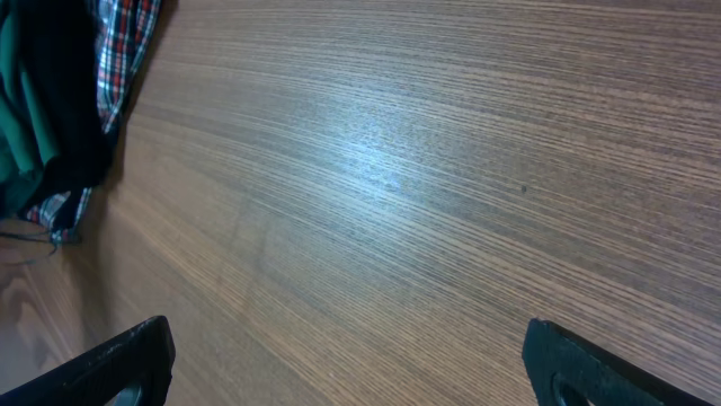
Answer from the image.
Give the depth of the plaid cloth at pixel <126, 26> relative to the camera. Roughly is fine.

The camera's distance to the plaid cloth at pixel <126, 26> comes out to 42cm.

